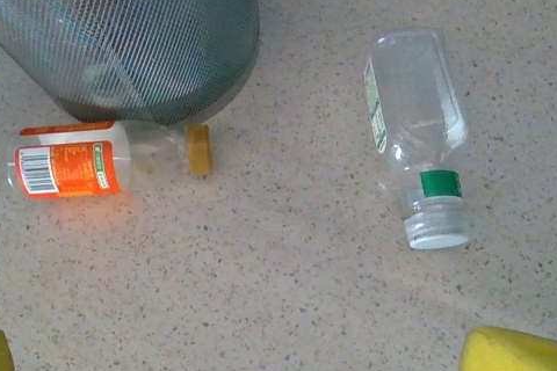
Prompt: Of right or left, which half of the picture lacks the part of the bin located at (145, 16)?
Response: right

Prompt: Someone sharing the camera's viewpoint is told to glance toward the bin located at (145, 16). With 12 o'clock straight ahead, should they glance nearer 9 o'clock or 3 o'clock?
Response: 9 o'clock

